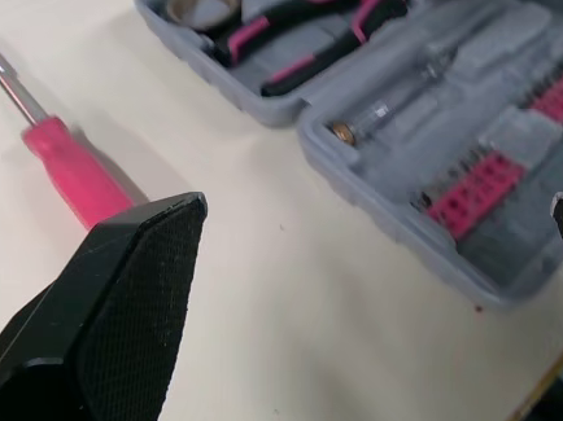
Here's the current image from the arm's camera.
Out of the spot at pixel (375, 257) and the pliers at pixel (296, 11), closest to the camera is the spot at pixel (375, 257).
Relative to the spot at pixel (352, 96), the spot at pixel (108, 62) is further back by 4.7cm.
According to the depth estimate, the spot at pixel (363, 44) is 25.0cm from the camera.
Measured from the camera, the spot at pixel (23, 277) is 21.4cm away.
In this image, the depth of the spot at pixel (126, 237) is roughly 7.5cm.
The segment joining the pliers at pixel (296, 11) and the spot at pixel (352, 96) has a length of 7.0cm.
